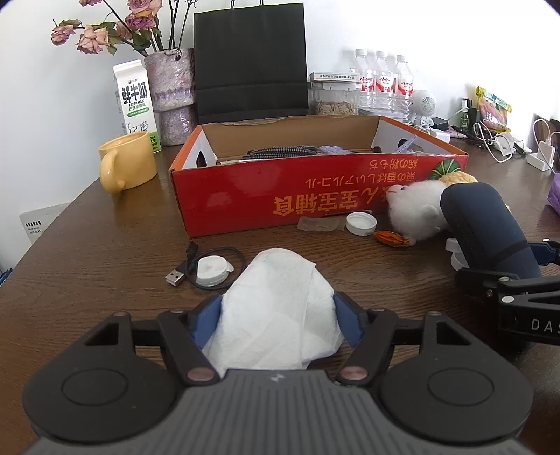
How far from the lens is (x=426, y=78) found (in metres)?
0.600

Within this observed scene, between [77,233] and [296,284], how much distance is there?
304mm

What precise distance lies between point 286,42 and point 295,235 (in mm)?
475

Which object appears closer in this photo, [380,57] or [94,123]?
[380,57]

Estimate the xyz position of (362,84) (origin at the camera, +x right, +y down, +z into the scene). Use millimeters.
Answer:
(220, -389, 575)

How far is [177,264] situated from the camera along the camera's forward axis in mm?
219

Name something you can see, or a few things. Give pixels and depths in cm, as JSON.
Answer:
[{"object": "white bottle cap", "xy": [361, 223], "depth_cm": 24.1}, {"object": "yellow mug", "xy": [126, 166], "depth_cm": 35.2}, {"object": "brown table", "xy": [104, 265], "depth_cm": 21.9}, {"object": "white charger puck", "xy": [211, 269], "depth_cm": 19.6}, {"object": "crumpled white tissue", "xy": [280, 311], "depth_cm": 13.7}, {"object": "red cardboard box", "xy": [315, 189], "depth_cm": 23.7}]

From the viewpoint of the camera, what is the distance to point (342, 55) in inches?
22.57

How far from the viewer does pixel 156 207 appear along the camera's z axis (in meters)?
0.312

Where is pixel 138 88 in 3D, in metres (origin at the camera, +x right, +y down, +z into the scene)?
(-0.307, -0.320, 0.448)

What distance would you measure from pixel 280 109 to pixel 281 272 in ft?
1.639

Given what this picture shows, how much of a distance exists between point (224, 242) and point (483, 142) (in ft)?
2.653

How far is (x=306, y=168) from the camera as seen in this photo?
0.729 ft

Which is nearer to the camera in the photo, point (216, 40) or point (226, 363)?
point (226, 363)

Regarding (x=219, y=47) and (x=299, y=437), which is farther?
(x=219, y=47)

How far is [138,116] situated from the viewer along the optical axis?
1.573ft

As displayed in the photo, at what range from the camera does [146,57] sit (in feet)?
1.464

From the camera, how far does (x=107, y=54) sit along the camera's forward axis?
1.624 ft
